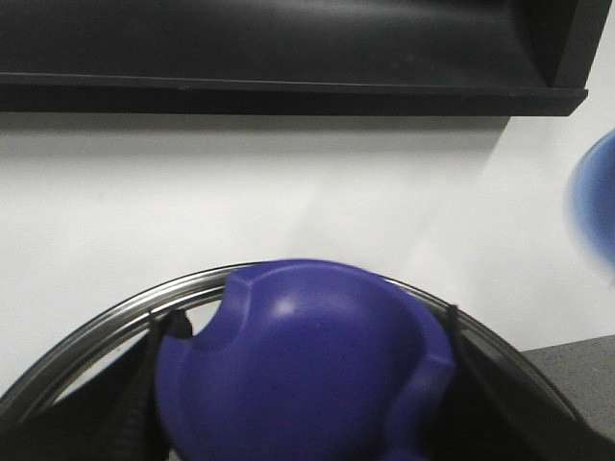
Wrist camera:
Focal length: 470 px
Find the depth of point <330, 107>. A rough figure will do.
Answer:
33cm
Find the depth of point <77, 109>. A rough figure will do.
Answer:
29cm
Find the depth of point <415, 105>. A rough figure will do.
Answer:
35cm
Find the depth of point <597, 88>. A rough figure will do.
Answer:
47cm
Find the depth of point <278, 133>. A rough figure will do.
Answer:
39cm
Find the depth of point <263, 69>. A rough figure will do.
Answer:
32cm
